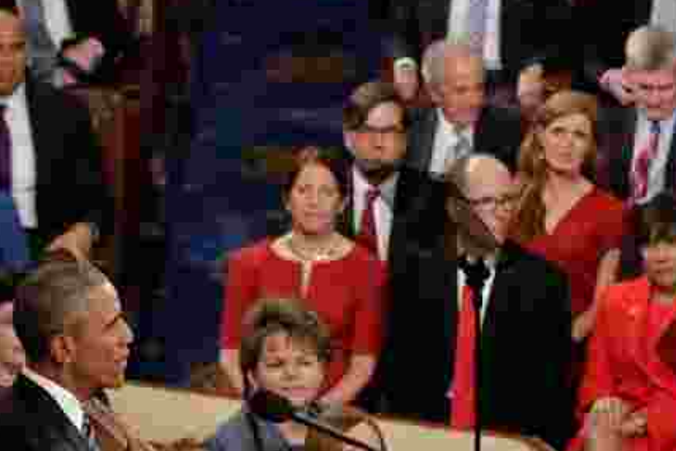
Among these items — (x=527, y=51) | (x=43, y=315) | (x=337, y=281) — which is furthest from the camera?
(x=527, y=51)

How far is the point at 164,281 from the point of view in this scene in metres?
13.6

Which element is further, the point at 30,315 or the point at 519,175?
the point at 519,175

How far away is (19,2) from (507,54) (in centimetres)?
116

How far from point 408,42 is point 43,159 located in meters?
1.53

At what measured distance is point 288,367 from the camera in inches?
345

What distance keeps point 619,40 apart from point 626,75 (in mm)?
865

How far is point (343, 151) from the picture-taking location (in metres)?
13.0

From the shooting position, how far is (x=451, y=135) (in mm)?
12466

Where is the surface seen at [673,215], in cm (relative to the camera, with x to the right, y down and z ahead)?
(62, -2, 1074)

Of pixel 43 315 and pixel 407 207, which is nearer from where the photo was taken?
pixel 43 315

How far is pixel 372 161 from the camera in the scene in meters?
12.0

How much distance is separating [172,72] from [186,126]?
0.52 feet

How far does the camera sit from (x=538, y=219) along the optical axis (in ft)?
38.9

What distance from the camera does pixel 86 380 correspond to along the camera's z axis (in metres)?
6.86

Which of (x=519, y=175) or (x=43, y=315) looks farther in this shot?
(x=519, y=175)

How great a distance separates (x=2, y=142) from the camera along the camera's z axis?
12526 millimetres

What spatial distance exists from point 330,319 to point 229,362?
9.9 inches

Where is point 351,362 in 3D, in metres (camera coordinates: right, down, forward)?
(0.03, 0.27, 11.43)

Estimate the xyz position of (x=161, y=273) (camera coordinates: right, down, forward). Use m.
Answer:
(-0.41, 0.11, 13.55)

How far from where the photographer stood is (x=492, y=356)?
10990mm

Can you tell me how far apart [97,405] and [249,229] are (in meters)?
6.37

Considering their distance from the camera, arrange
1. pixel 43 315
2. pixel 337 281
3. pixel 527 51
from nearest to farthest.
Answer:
pixel 43 315, pixel 337 281, pixel 527 51
